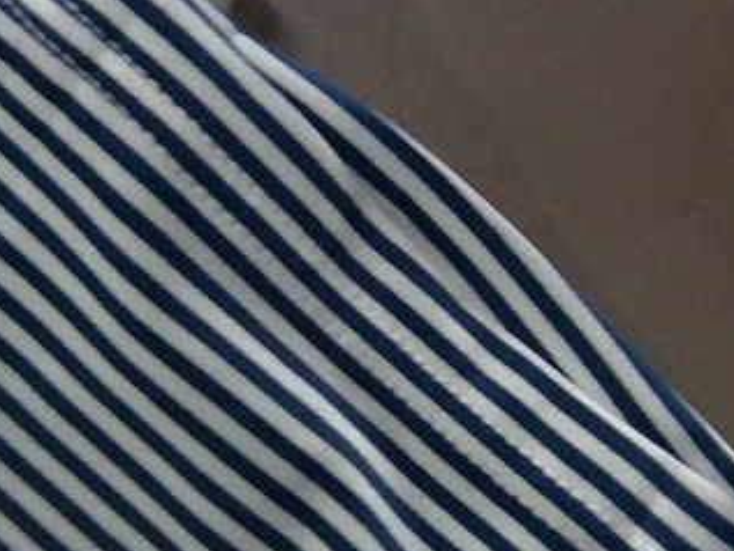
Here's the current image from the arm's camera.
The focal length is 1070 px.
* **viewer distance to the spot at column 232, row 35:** 18.1 centimeters
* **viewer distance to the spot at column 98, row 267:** 17.7 centimeters
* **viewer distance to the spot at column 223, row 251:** 17.8 centimeters
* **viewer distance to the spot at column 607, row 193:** 18.3 centimeters
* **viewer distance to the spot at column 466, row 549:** 17.2 centimeters
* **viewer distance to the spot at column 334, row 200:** 17.9 centimeters
